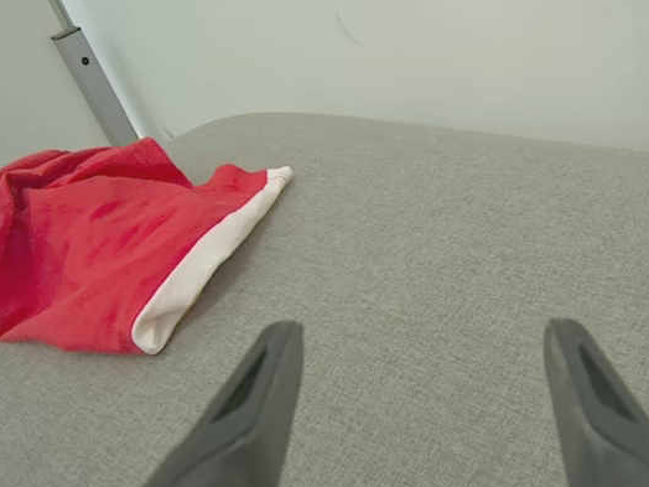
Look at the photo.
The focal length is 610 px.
Query: What's the range from the camera to point (36, 41)? [centimeters] Answer in a sentence.
Result: It's 95.5 centimetres away.
Query: Camera distance of point (150, 449)? [centimeters] Tell me briefly.
Result: Estimated at 26.2 centimetres.
Query: Give me the range from the camera to point (335, 376). [centimeters] Answer in a sentence.
Result: I'd say 25.5 centimetres.
Query: point (431, 404) vs point (321, 229), which is further away
Answer in a sentence.
Result: I think point (321, 229).
Query: What depth does the camera see point (284, 265) at? [centimeters] Answer in a sentence.
Result: It's about 33.3 centimetres away.
Query: please estimate depth for point (65, 286)
[centimeters] Answer in a sentence.
Result: Its depth is about 35.3 centimetres.
